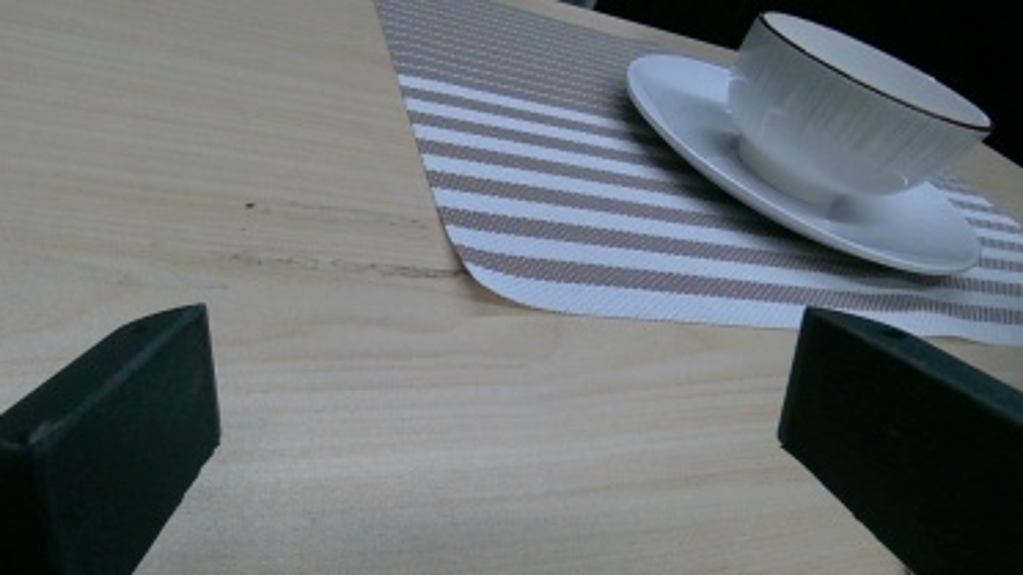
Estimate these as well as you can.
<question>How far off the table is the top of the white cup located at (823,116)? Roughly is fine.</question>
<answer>About 3 inches</answer>
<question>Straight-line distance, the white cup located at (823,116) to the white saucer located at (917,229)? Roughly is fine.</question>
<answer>About 4 inches</answer>
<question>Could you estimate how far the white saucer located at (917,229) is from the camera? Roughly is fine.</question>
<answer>About 12 inches</answer>
